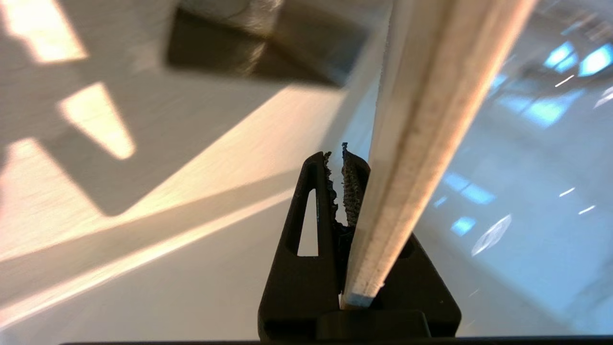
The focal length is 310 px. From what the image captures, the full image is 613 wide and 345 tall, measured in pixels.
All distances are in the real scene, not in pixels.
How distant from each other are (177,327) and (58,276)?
103 millimetres

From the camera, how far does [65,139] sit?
19.8cm

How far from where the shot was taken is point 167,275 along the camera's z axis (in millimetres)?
301

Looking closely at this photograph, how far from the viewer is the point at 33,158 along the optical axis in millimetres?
190

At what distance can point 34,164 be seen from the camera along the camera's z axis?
0.193m

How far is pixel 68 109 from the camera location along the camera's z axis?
19.0 centimetres

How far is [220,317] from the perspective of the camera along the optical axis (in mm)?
291

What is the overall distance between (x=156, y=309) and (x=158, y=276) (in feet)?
0.112

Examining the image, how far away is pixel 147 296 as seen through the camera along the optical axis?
275mm

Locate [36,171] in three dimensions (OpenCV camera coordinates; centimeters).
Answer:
(-17.4, 0.0, 19.6)

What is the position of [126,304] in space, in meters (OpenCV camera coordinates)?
(-0.155, 0.113, 0.261)

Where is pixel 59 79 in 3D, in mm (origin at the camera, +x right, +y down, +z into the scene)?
(-144, -54, 177)

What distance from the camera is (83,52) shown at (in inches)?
7.00

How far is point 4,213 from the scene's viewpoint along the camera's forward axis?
196 millimetres
